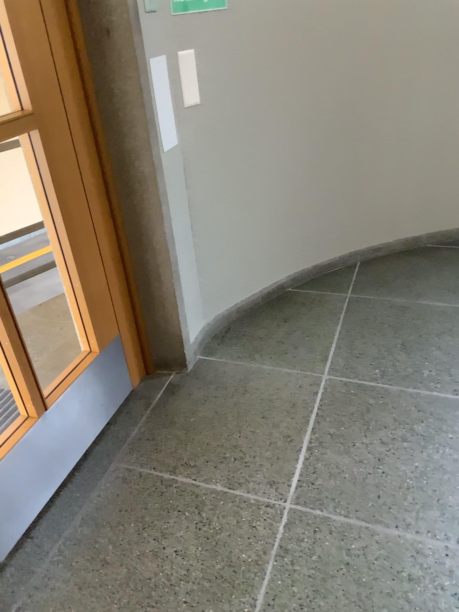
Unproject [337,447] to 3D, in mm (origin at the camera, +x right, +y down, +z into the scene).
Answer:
(406, 552, 1892)

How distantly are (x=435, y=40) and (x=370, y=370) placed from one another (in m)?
1.82

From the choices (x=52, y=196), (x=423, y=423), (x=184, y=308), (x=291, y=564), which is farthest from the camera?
(x=184, y=308)

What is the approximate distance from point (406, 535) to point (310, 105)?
78.1 inches

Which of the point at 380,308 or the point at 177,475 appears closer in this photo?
the point at 177,475

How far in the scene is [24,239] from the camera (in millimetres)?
2770

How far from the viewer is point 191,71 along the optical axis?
2055 mm

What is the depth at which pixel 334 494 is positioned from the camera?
5.58 ft

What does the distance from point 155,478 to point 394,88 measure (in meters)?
2.32

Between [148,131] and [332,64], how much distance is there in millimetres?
1195

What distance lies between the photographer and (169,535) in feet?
5.34

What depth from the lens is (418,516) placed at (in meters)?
1.61

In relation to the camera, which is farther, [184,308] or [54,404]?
[184,308]

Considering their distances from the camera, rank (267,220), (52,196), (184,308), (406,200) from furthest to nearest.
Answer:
(406,200)
(267,220)
(184,308)
(52,196)

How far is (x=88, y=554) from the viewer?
5.23 feet

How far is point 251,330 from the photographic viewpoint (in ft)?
8.57

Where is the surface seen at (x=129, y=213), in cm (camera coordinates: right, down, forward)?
(-39, -34, 199)

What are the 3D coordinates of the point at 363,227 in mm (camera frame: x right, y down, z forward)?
(825, -442, 3096)

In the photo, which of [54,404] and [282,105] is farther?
[282,105]

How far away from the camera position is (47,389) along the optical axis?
72.4 inches

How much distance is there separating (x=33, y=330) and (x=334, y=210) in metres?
1.80

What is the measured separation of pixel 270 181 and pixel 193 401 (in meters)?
1.18

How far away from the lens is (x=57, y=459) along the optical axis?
1.82 metres
